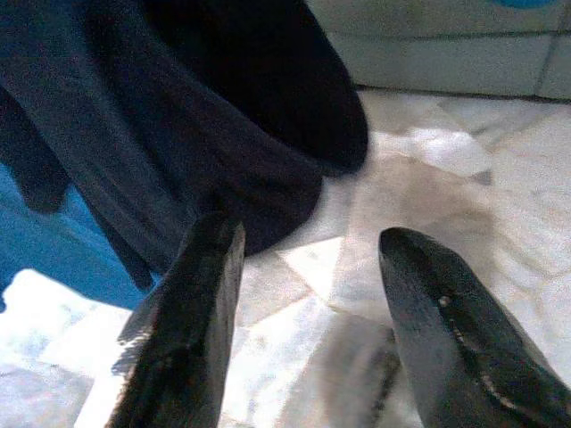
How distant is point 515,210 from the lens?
0.82 m

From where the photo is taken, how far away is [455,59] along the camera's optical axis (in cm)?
90.3

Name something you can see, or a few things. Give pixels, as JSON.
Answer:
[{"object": "navy cloth", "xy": [179, 115]}]

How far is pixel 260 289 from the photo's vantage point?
0.85m

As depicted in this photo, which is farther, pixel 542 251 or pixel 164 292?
pixel 542 251

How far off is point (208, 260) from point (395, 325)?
0.05m

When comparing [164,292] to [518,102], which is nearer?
[164,292]

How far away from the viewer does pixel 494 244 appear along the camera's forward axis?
78.7cm

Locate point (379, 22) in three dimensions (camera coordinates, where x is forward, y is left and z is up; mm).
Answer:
(884, -225, 473)

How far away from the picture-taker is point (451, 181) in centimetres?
88.6

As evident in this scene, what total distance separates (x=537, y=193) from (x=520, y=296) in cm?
26.3

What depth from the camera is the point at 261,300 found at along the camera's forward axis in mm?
833

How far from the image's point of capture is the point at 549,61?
0.83 meters

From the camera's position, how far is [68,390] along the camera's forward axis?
84.4cm

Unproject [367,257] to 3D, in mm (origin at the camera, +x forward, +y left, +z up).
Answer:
(827, -180, -100)

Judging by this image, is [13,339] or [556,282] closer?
[556,282]

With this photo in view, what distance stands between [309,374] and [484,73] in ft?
2.76

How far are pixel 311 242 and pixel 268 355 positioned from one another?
279 millimetres
